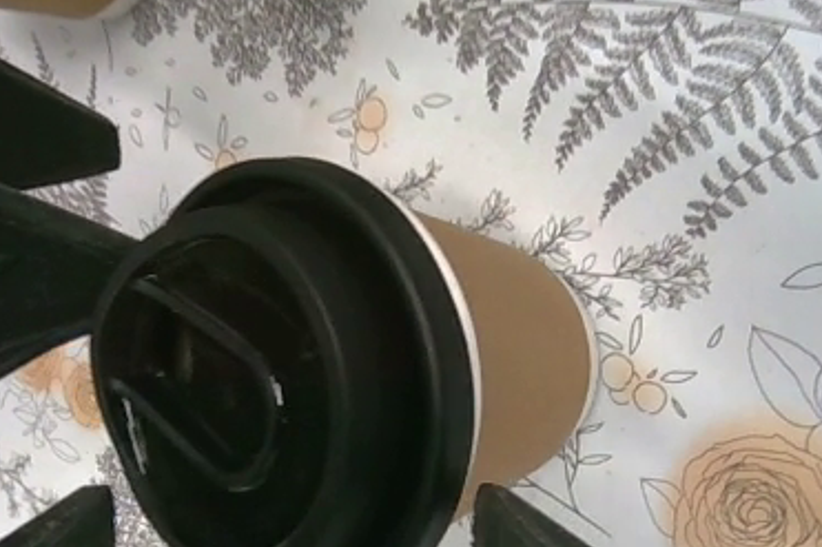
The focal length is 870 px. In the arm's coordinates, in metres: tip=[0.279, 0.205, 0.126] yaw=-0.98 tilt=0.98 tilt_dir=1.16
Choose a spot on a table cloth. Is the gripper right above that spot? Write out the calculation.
Table cloth: at (705, 78)
Spot straight below the gripper: (302, 501)
Gap right in the picture: about 0.035 m
Gap up in the picture: about 0.087 m
Picture right, in the arm's axes = (cos(yaw), sin(yaw)) = (cos(-0.98), sin(-0.98)) = (0.557, -0.830)
Picture up, in the arm's axes = (-sin(yaw), cos(yaw)) = (0.830, 0.557)
Move = gap right * picture right + gap up * picture up = 0.035 * (0.557, -0.830) + 0.087 * (0.830, 0.557) = (0.092, 0.019) m
Goal = tip + move = (0.279, 0.205) + (0.092, 0.019) = (0.371, 0.224) m
Distance to move = sqrt(0.092^2 + 0.019^2) = 0.094 m
Lined up (within 0.02 m)? 0.094 >= 0.02, so no
